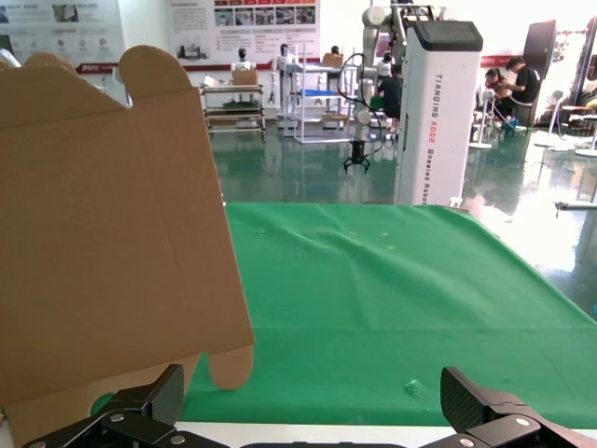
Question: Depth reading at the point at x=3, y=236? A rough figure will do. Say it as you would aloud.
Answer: twenty-six centimetres

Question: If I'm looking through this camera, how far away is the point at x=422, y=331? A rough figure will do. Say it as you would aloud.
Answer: forty-three centimetres

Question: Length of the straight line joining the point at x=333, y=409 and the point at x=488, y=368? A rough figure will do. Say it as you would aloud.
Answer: seventeen centimetres

